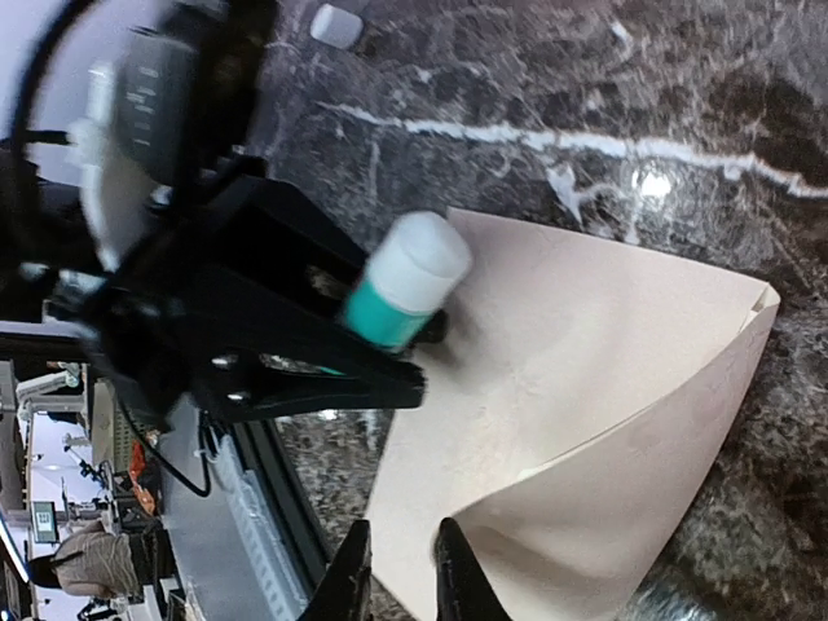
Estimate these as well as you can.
Q: Considering only the envelope @ [590, 371] and the small white cap @ [334, 26], is the small white cap @ [334, 26] in the foreground or the background?
A: The background
Q: If you widened the canvas to add room next to the small white cap @ [334, 26] on the side away from the envelope @ [590, 371], which edge would you extend, left or right?
A: Left
Q: Viewing this photo upside down, on which side of the envelope @ [590, 371] does the small white cap @ [334, 26] appear: left or right?
A: Right
Q: Rebuilding this photo as paper cutout layers, should the teal-and-white glue stick @ [421, 261] be placed in front of the small white cap @ [334, 26]?
A: Yes
